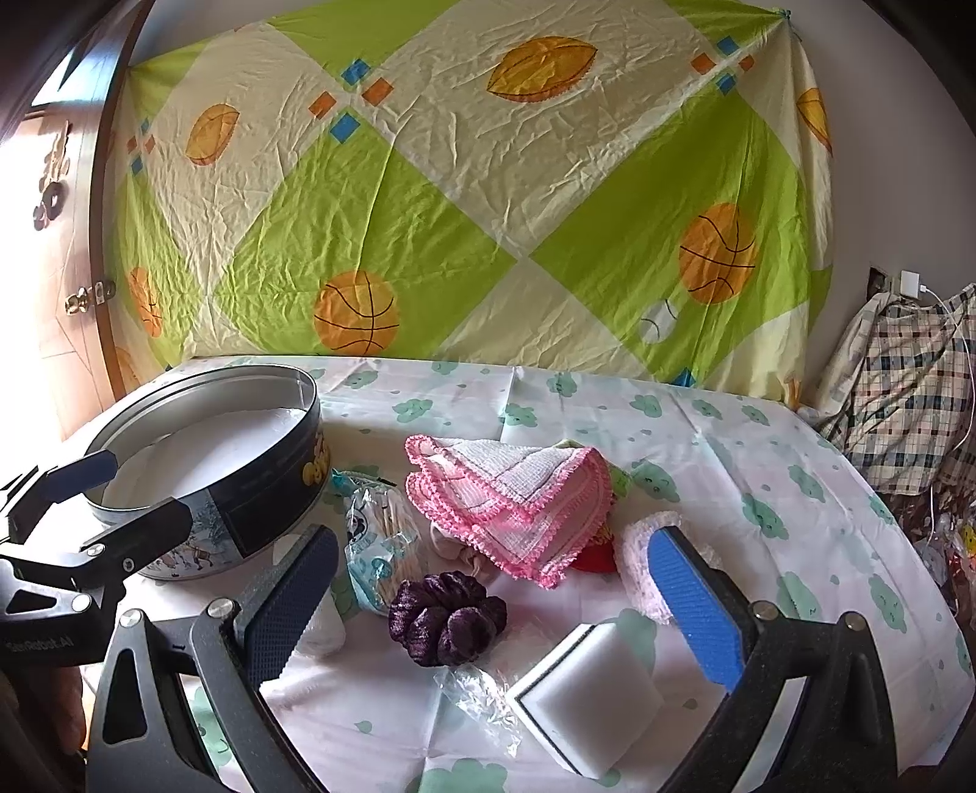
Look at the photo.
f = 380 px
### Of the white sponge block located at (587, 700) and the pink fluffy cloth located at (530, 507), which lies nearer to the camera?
white sponge block

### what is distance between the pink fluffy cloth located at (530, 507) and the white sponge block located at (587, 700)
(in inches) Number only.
4.2

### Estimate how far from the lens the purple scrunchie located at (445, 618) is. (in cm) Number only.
16.0

